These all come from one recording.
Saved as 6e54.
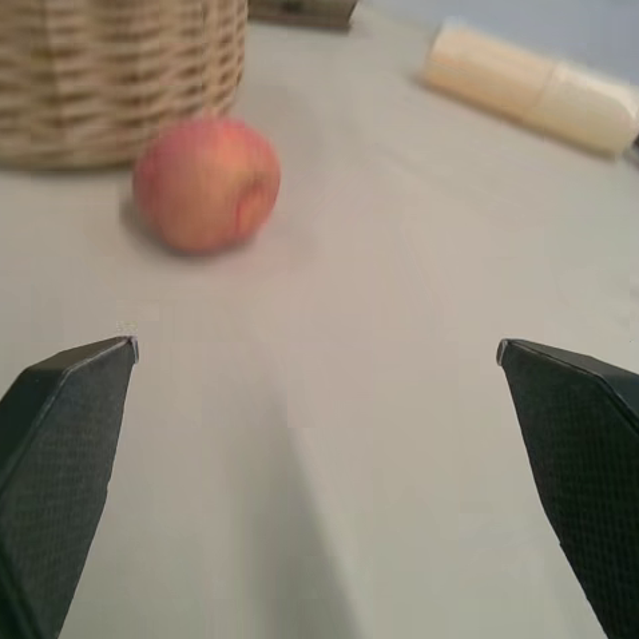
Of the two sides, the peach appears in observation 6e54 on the left.
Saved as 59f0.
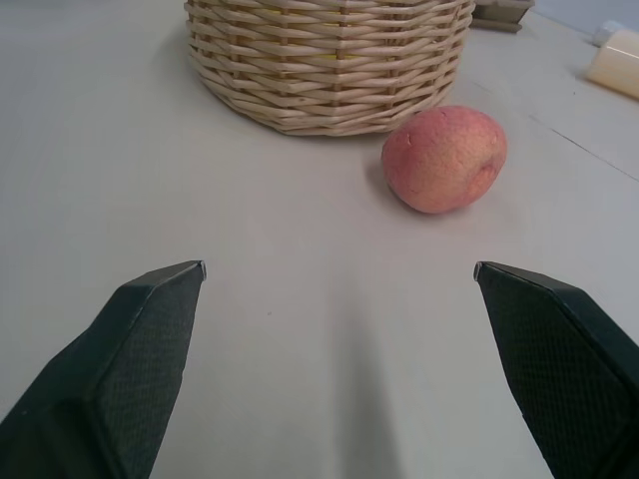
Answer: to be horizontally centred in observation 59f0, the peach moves left.
